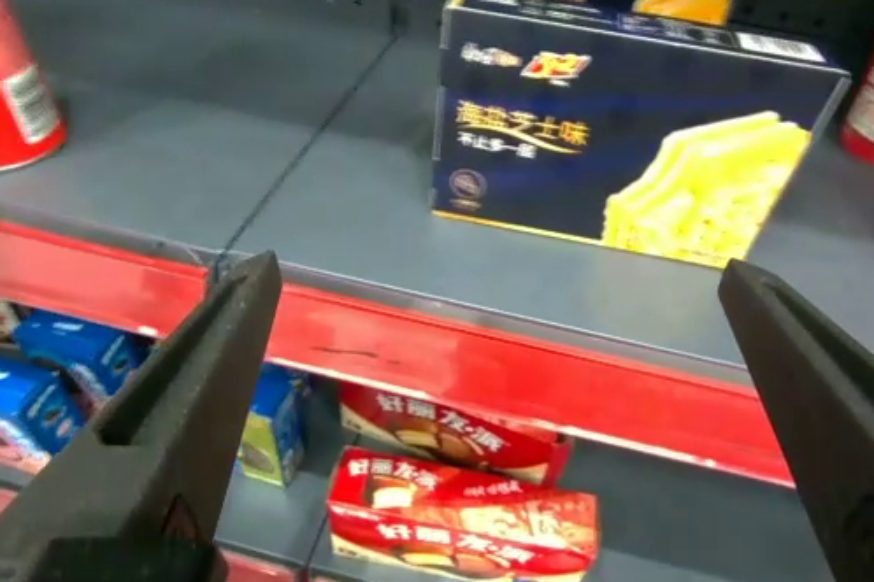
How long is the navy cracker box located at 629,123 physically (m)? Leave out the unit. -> 0.170
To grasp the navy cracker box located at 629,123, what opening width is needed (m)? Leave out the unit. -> 0.112
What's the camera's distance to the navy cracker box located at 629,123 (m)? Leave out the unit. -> 0.267
